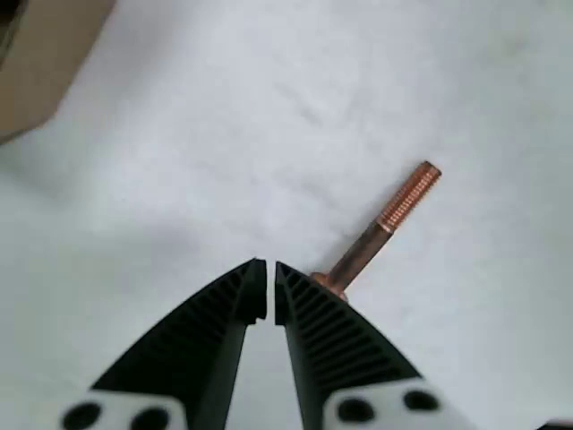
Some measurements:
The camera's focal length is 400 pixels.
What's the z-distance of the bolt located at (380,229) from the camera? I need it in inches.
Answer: 6.7
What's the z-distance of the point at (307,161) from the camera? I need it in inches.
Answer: 6.5
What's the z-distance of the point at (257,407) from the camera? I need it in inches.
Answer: 8.7
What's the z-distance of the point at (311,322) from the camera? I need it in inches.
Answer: 4.1
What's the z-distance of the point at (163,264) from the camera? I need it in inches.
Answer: 7.2
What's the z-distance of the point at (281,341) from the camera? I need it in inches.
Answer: 7.9
